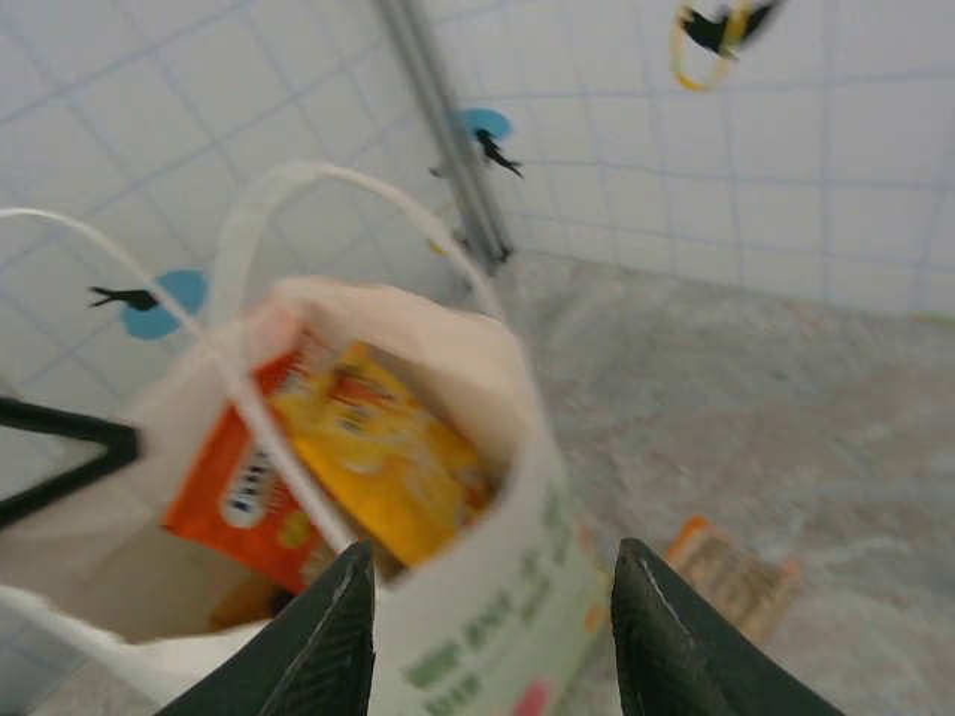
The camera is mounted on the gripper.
1. If the hand keeps moving straight where it points, how far until the fingertips are level with the yellow snack at [381, 464]?
11.5 centimetres
2. Is the yellow snack at [381, 464] left or right of the robot hand?
left
